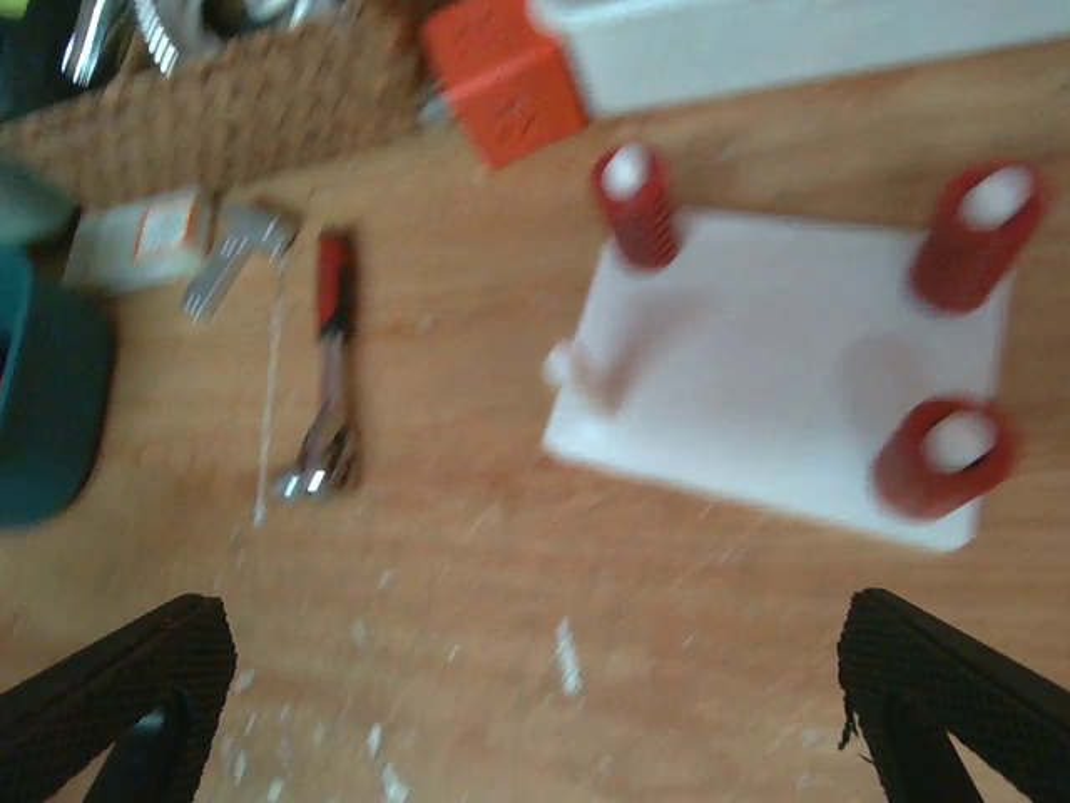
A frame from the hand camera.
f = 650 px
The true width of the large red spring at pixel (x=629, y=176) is 25 mm.
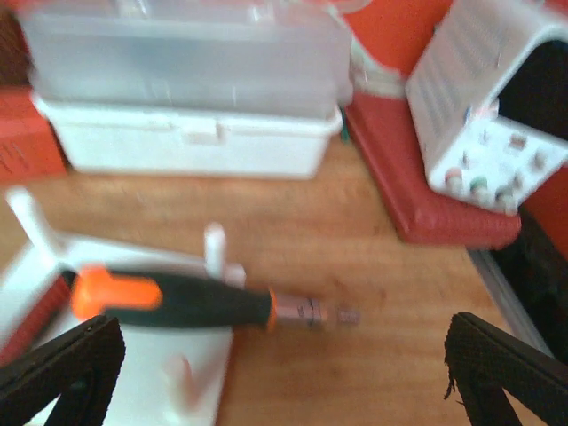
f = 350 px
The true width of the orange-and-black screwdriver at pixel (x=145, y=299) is 28 mm.
